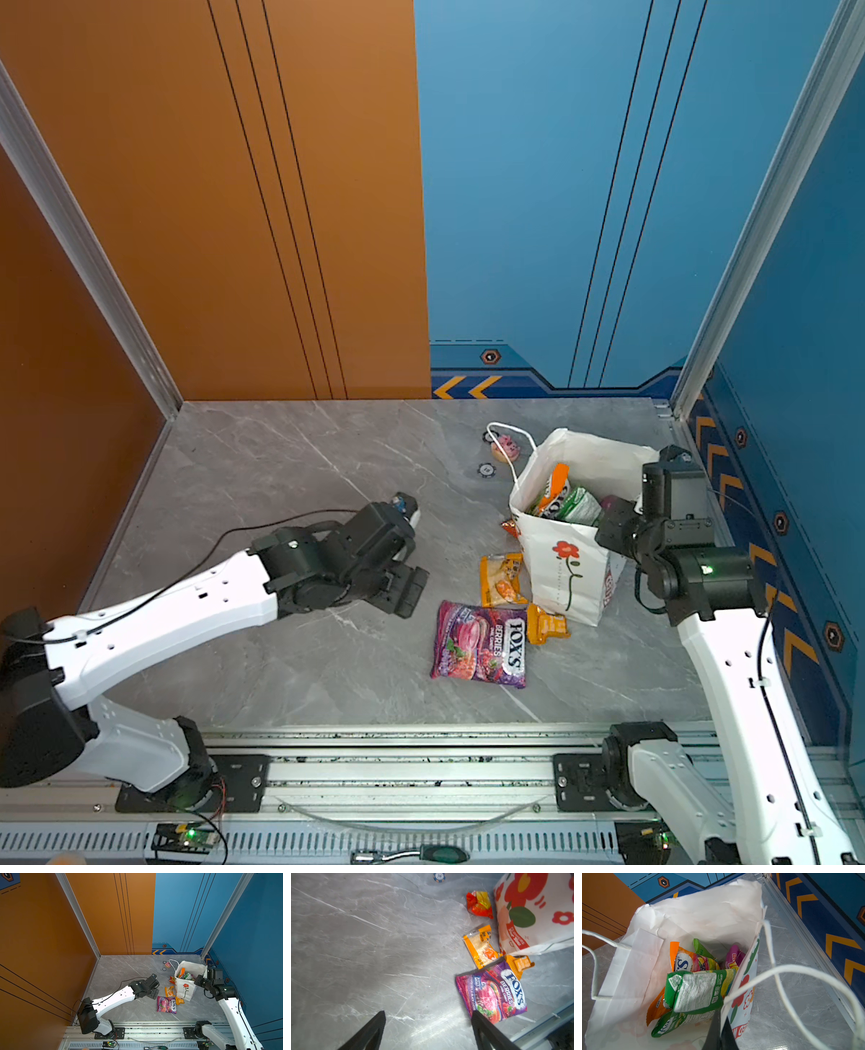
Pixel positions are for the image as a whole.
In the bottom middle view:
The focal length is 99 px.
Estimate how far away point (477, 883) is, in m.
0.329
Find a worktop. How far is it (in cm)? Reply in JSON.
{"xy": [367, 949], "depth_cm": 27.6}
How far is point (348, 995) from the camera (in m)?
0.255
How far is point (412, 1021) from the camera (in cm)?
25.2
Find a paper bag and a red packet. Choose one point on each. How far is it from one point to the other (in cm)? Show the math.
Paper bag: at (535, 918), depth ≈ 18.4 cm
Red packet: at (479, 905), depth ≈ 27.1 cm
Difference in the image plane ≈ 9.1 cm
Depth difference = 27.1 − 18.4 = 8.7 cm
Total distance = √(difference in the image plane² + depth difference²) = √(9.1² + 8.7²) = 12.6 cm
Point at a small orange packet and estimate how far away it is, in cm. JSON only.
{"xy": [519, 964], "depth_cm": 27.3}
